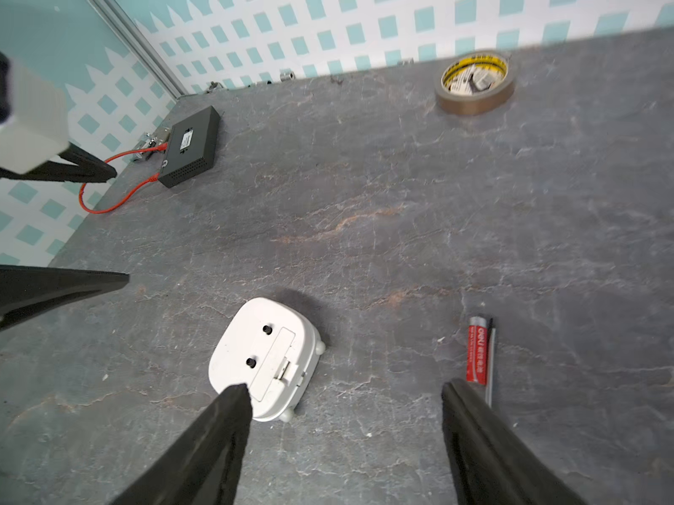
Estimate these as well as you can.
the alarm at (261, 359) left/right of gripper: Left
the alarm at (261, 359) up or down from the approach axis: Down
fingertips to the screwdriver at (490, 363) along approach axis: 10.3 centimeters
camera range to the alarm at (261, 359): 25.8 centimeters
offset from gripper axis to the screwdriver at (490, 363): Right 11.6 centimeters, down 9.5 centimeters
